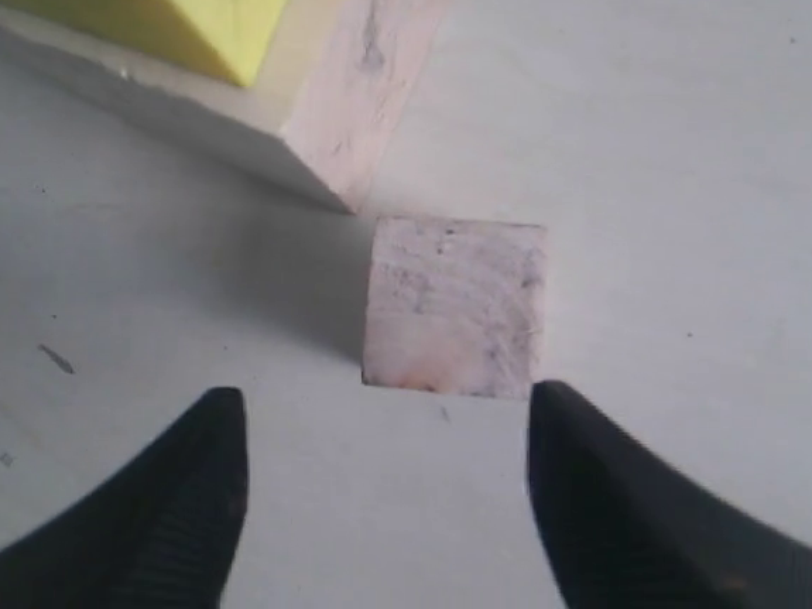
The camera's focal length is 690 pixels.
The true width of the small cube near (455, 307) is 0.038 meters.
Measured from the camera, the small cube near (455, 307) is 0.155 meters away.
